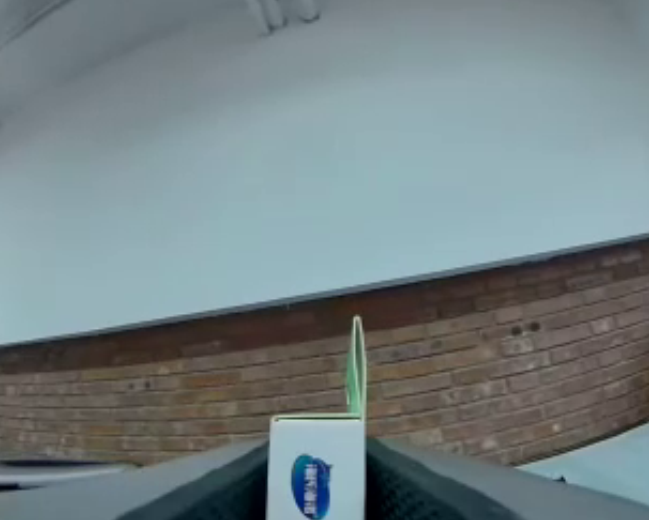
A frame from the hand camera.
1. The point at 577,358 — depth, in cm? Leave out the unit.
93
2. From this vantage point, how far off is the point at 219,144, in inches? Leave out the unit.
49
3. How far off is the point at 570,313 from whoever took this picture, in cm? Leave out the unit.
98
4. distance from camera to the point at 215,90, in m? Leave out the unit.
1.34
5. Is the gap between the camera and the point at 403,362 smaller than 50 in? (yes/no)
yes
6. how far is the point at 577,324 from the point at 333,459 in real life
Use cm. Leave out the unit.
127
